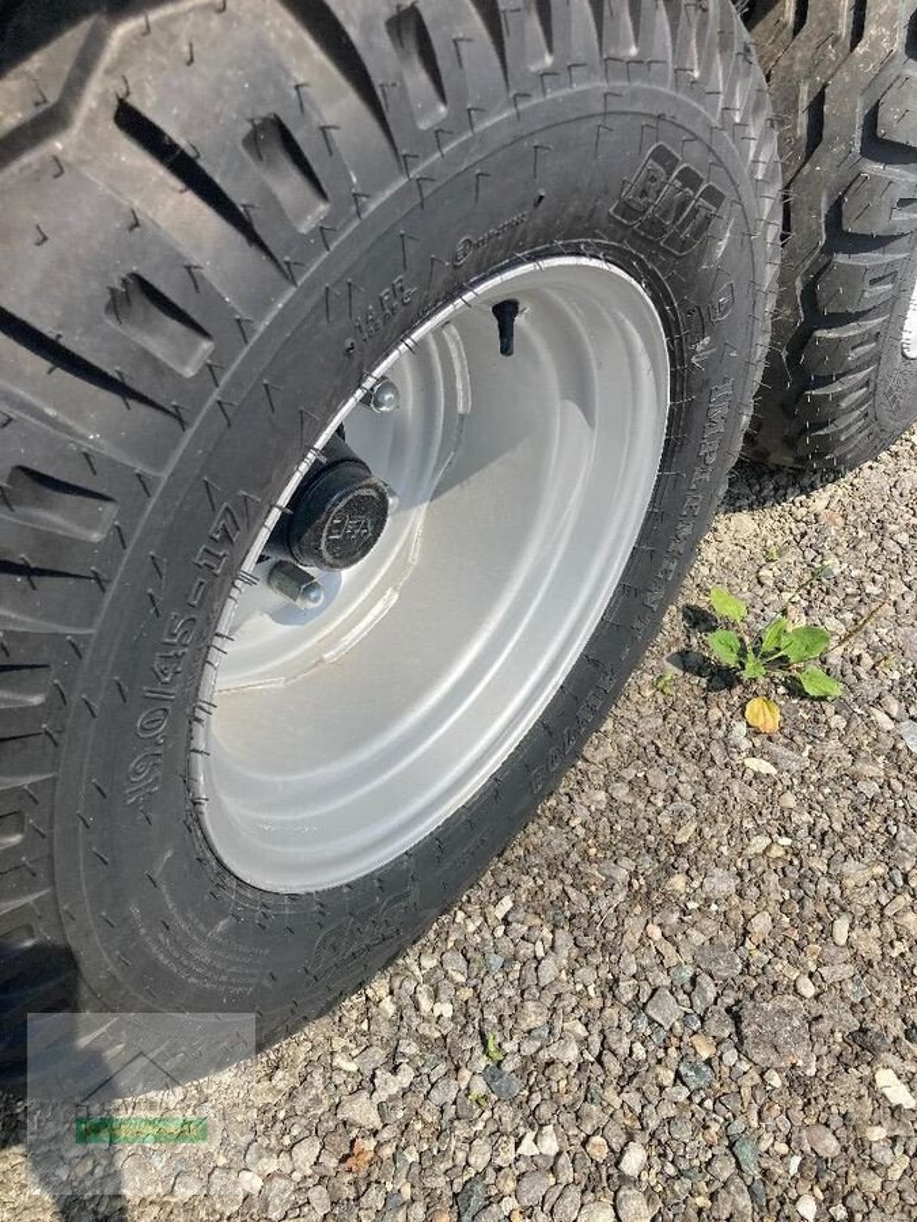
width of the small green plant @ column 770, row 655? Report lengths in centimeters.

About 13 cm.

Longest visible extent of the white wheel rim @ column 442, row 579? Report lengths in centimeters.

About 49 cm.

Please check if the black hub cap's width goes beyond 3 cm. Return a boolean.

True

